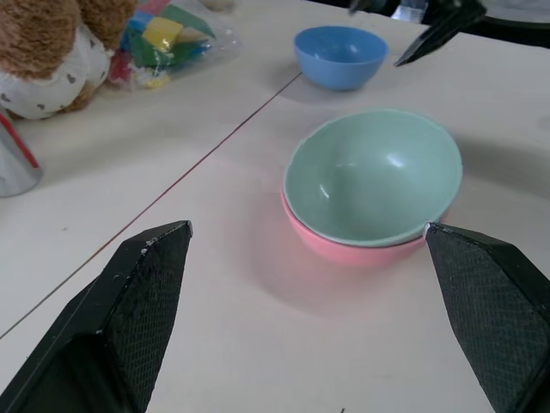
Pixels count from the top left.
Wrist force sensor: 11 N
Range to the pink bowl at (340, 248) in centimeters? A rough figure will do. Use a full sentence. Answer: The distance between the lens and the pink bowl at (340, 248) is 23 cm.
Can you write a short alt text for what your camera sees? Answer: Open gripper fingers in front of a mint-green bowl nested in a pink one on a white table, with a blue bowl behind.
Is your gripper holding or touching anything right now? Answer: My gripper is open and doesn't appear to be holding anything.
How distant is the pink bowl at (340, 248) from the blue bowl at (339, 55) in centimeters? A rough figure will do. Use a full sentence. Answer: As the crow flies, the blue bowl at (339, 55) to the pink bowl at (340, 248) is 35 cm.
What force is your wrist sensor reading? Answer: 11 N.
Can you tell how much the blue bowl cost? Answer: No, I can't tell its price from a photo.
